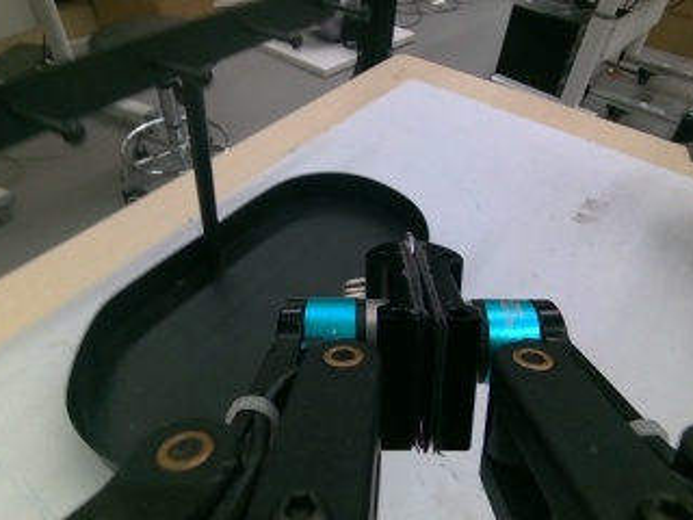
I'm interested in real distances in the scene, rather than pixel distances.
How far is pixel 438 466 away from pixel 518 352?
23.7 cm

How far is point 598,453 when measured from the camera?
0.053 meters

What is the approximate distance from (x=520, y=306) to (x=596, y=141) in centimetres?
60.4

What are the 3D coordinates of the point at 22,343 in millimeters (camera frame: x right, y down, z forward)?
(-221, 57, 327)

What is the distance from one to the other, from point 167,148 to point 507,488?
1.561 meters

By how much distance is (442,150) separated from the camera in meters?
0.530

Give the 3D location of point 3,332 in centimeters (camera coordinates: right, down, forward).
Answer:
(-25.2, 5.3, 35.2)

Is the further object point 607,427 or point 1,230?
point 1,230

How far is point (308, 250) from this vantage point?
1.327 feet

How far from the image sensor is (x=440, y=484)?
27.3 centimetres

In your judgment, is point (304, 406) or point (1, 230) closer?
point (304, 406)

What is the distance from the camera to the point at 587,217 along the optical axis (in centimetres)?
45.9

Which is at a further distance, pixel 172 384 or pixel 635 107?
pixel 635 107

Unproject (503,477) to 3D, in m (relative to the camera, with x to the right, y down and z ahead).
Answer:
(0.025, 0.035, 0.074)

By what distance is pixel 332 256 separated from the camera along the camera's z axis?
15.77 inches

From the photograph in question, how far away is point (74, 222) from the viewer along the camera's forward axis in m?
1.405

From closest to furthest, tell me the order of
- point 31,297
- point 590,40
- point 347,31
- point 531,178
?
1. point 31,297
2. point 531,178
3. point 590,40
4. point 347,31

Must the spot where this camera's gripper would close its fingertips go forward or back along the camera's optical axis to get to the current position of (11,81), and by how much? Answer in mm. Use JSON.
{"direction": "forward", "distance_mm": 74}

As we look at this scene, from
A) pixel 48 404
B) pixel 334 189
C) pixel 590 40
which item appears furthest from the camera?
pixel 590 40

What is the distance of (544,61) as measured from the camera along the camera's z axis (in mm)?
1982

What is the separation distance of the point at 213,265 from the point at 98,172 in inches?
55.68

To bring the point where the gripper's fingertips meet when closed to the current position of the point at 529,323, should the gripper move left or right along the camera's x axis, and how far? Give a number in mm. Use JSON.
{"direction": "right", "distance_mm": 19}

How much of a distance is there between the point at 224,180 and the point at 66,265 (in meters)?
0.162

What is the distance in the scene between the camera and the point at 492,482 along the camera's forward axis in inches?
3.02

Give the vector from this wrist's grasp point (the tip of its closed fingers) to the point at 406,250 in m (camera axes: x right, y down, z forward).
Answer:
(0.001, -0.010, 0.004)

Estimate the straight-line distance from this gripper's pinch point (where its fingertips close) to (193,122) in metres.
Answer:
0.223

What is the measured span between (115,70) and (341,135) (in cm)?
33.6
